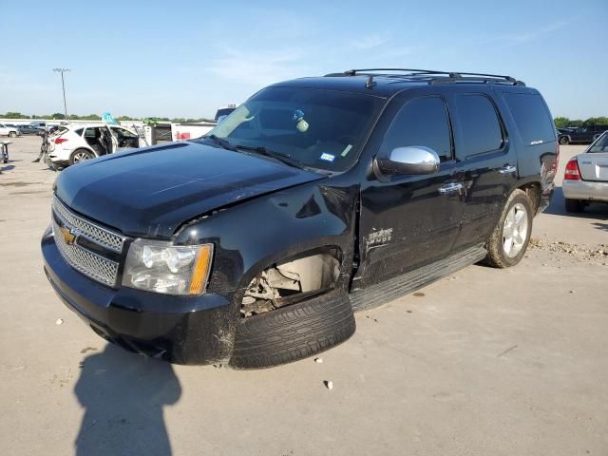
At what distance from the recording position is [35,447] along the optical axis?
233cm

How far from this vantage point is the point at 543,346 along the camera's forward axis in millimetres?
3561

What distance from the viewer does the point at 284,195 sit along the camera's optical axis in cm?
271

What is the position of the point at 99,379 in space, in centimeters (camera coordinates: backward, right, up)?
(-293, -125, -92)

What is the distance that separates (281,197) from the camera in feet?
8.83

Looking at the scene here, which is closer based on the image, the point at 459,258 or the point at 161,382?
the point at 161,382

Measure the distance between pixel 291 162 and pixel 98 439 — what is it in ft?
6.40

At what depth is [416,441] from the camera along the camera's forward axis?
8.09 ft

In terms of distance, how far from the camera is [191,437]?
245 centimetres

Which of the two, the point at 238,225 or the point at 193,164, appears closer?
the point at 238,225

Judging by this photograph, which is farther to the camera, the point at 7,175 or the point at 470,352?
the point at 7,175

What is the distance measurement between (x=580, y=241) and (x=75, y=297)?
6.50 meters

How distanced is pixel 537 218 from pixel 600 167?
129 cm

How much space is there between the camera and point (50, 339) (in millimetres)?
3391

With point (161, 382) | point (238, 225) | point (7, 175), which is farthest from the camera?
point (7, 175)

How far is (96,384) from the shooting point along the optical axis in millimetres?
2881

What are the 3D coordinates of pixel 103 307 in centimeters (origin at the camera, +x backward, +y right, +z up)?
(-247, -103, -41)

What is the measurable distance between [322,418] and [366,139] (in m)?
1.81

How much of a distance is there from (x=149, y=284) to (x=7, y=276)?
118 inches

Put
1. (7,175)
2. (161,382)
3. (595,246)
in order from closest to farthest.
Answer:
(161,382) < (595,246) < (7,175)

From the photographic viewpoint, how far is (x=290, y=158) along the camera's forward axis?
10.9 ft

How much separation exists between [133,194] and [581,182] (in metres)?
8.11

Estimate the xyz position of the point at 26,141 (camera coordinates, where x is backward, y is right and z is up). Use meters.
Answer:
(-38.94, -22.53, 7.05)
